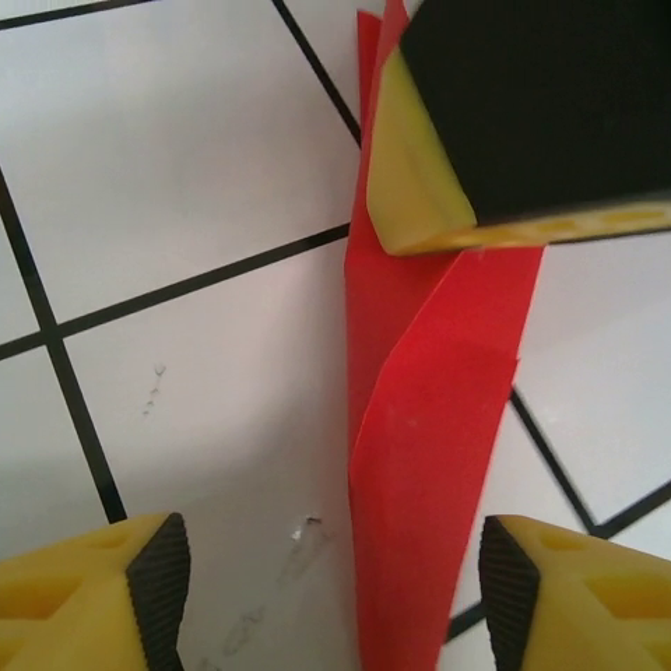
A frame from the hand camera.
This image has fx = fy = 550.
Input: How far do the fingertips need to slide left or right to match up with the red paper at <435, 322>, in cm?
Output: 2.7 centimeters right
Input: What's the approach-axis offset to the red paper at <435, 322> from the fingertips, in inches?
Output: 2.4 inches
